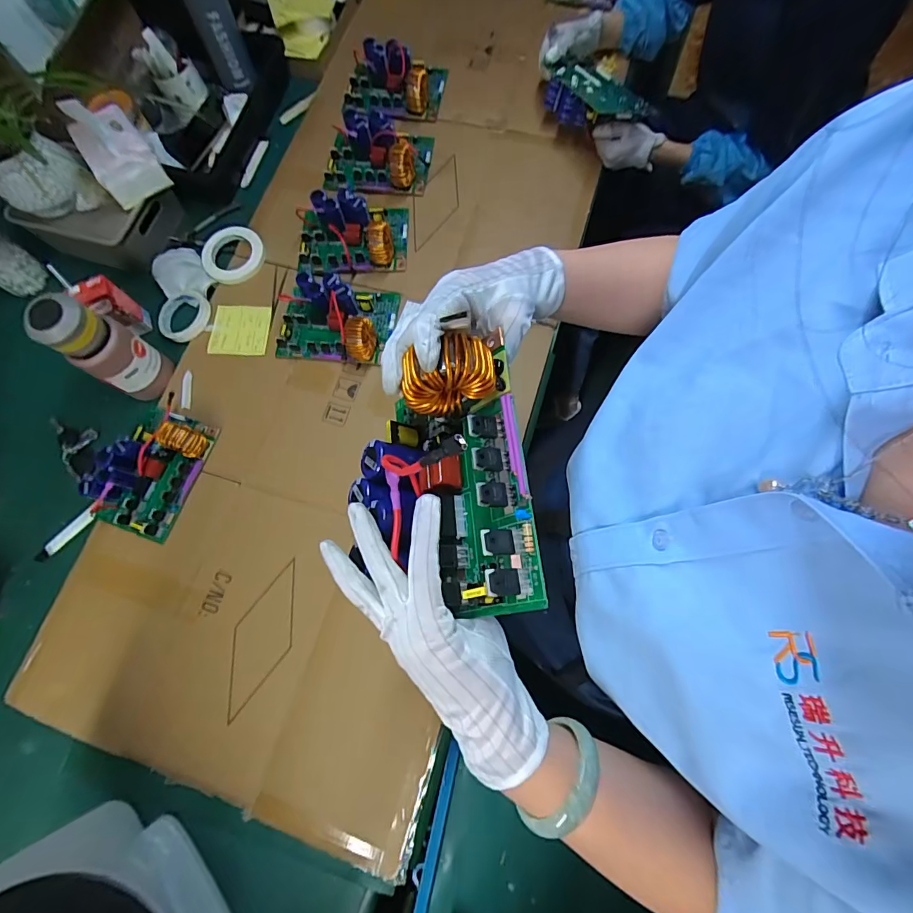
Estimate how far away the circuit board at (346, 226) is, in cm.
78.3
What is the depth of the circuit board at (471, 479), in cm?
31.2
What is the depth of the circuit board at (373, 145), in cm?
82.9
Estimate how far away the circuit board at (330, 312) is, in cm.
74.4
